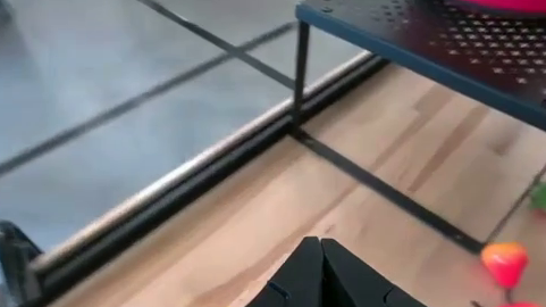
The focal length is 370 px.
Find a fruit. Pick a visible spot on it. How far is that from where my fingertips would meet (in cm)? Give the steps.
Where the fingertips would meet: at (321, 262), depth ~ 11.0 cm
Fruit: at (503, 255), depth ~ 28.7 cm
Ahead = object depth - fingertip depth = 28.7 - 11.0 = 17.7 cm
Right of the fingertips ~ 16.0 cm
Down from the fingertips ~ 2.6 cm
Distance = sqrt(ahead**2 + right**2 + down**2) = sqrt(17.7**2 + 16.0**2 + 2.6**2) = 24.0 cm
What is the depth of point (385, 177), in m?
0.371
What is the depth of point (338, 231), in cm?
32.7
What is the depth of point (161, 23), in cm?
234.6
